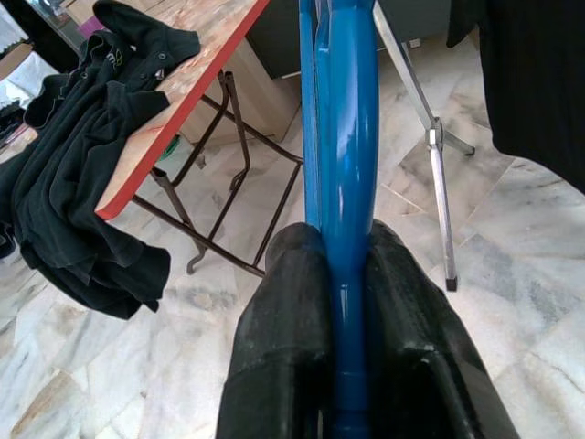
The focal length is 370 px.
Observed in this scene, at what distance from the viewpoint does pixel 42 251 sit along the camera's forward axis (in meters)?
0.545

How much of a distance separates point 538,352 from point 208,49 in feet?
2.831

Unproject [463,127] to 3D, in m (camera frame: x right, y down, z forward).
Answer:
(0.564, -0.286, 1.203)

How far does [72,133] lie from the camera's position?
562mm

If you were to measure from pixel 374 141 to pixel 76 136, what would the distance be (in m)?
0.599

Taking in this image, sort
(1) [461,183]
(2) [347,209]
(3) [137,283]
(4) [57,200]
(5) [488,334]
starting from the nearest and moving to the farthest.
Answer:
(2) [347,209] → (4) [57,200] → (3) [137,283] → (5) [488,334] → (1) [461,183]

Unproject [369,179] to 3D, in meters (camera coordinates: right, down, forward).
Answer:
(0.015, -0.007, 0.072)

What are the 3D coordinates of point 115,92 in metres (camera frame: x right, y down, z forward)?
(-0.266, -0.182, 0.546)

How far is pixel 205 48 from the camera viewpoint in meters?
0.635

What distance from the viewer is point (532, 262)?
848 millimetres

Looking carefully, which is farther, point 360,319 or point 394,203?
point 394,203

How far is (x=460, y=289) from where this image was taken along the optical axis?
0.890 metres

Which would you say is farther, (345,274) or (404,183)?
(404,183)

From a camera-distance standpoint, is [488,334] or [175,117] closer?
[175,117]

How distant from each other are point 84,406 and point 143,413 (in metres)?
0.320

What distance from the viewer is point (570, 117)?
60.1cm

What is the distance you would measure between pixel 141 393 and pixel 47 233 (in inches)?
36.45

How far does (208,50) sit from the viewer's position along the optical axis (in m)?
0.615

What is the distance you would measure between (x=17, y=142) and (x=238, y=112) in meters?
0.590

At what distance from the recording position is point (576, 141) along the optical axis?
63.1 centimetres

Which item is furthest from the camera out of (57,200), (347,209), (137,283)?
(137,283)

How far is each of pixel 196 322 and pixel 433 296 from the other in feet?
4.317

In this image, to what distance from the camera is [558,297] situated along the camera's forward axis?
0.780 meters
